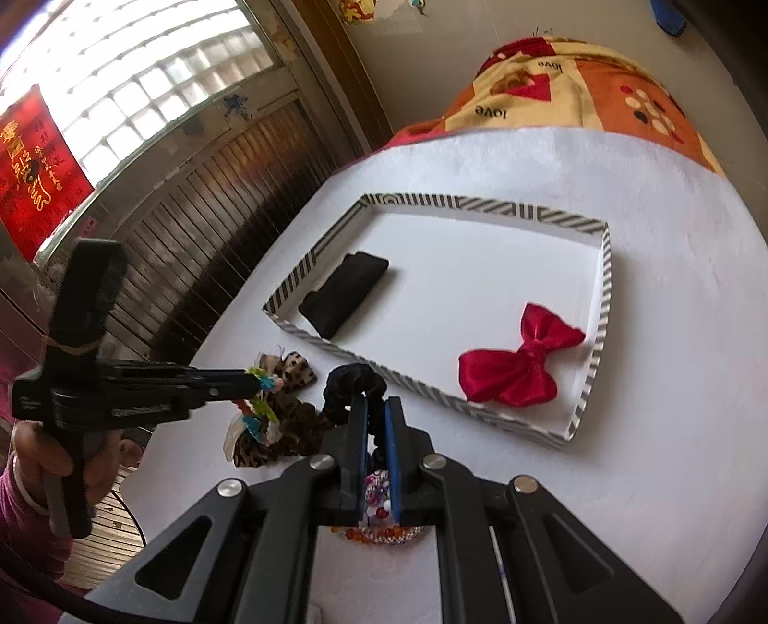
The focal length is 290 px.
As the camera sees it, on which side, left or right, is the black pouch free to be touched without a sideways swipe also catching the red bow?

Left.

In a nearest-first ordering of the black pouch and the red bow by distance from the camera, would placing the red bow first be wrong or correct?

Correct.

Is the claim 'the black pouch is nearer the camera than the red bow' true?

No.

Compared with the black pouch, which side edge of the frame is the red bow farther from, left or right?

Left.

